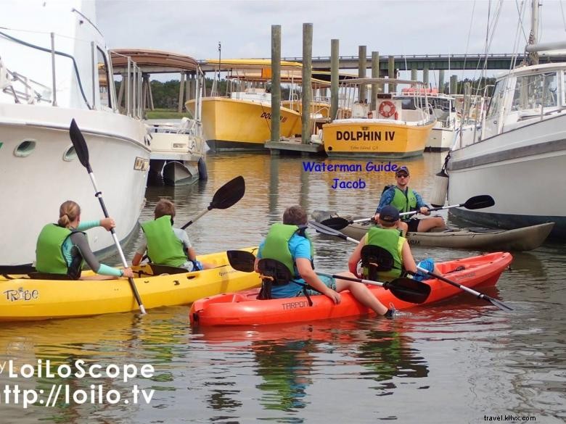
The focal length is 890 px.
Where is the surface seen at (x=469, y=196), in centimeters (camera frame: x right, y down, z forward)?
(334, -27, 1582)

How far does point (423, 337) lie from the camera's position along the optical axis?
8242 millimetres

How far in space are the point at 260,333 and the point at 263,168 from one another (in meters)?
22.0

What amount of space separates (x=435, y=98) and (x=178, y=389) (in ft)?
136

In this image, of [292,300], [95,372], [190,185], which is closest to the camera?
[95,372]

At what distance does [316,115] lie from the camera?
139 feet

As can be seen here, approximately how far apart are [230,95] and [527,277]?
3055 centimetres

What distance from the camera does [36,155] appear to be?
954 centimetres

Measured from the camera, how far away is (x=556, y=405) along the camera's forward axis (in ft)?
20.4

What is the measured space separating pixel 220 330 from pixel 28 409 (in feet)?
8.49

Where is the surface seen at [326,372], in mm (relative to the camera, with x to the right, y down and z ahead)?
(347, 1267, 6996)

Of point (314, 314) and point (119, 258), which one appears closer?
point (314, 314)

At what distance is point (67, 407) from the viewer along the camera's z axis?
5.96 metres

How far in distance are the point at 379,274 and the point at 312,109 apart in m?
35.1

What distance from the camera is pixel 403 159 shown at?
35.8m

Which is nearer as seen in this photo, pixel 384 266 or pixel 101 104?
pixel 384 266

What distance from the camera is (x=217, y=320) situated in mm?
8281

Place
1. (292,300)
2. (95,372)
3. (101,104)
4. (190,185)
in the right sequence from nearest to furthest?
(95,372) < (292,300) < (101,104) < (190,185)

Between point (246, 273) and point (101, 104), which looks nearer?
point (246, 273)

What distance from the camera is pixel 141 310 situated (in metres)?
8.88

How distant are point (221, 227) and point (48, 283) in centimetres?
712

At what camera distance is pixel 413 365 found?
723 centimetres

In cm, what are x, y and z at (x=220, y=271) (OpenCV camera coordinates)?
(-70, 67, 996)
